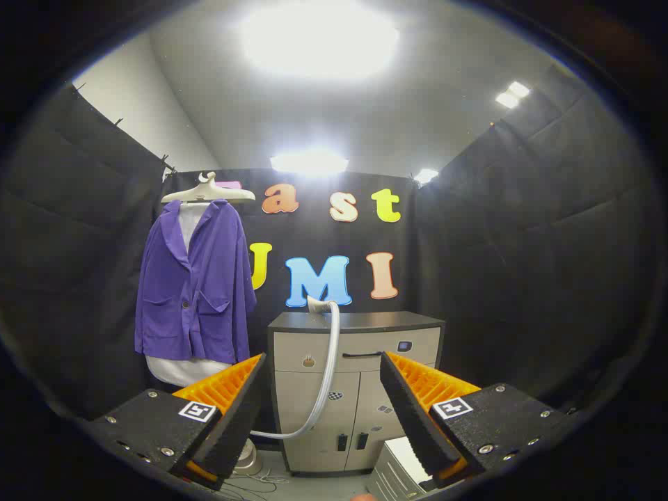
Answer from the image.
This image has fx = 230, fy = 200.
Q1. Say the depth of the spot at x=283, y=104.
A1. about 2.21 m

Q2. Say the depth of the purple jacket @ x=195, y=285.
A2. about 0.57 m

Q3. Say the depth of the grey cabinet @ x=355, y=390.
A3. about 0.55 m

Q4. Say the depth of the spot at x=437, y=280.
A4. about 1.11 m

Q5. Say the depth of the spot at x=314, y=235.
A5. about 1.30 m

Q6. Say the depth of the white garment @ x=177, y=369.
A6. about 0.46 m

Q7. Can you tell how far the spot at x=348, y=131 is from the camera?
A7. about 2.72 m

